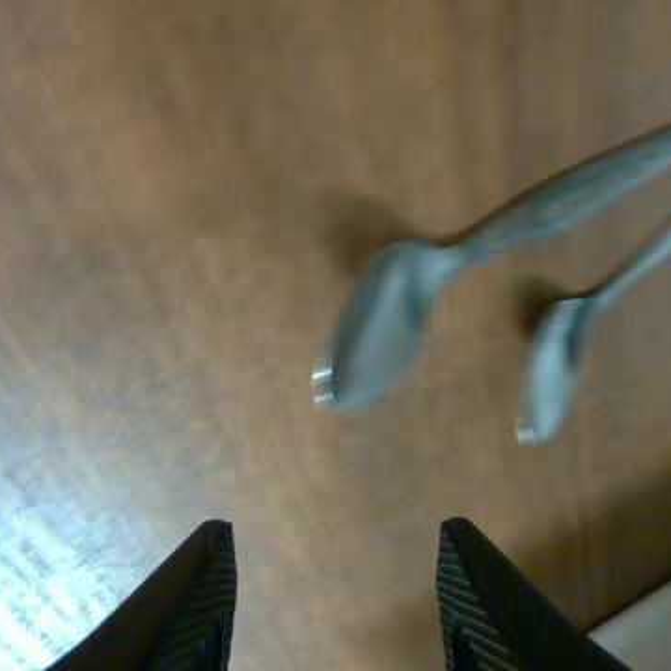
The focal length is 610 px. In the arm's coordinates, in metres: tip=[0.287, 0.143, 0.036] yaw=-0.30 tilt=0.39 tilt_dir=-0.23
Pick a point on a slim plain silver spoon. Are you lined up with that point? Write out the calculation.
Slim plain silver spoon: pixel (560, 334)
Spot straight below the gripper: (255, 404)
Gap right in the picture ≈ 0.076 m
Gap up in the picture ≈ 0.009 m
Picture right, in the arm's axes = (cos(yaw), sin(yaw)) = (cos(-0.30), sin(-0.30)) = (0.955, -0.296)
Picture up, in the arm's axes = (-sin(yaw), cos(yaw)) = (0.296, 0.955)
Move = gap right × picture right + gap up × picture up = 0.076 × (0.955, -0.296) + 0.009 × (0.296, 0.955) = (0.075, -0.014) m
Goal = tip + move = (0.287, 0.143) + (0.075, -0.014) = (0.362, 0.129) m
Distance to move = √(0.075² + (-0.014)²) = 0.076 m
Lined up (within 0.02 m)? 0.076 ≥ 0.02, so no
